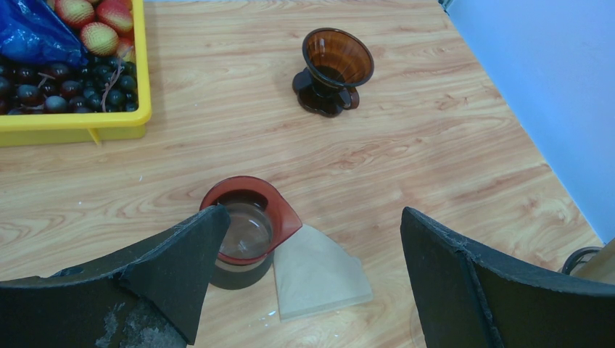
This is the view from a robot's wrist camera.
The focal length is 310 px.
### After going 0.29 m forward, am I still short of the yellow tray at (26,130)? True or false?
false

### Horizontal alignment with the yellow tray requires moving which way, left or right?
left

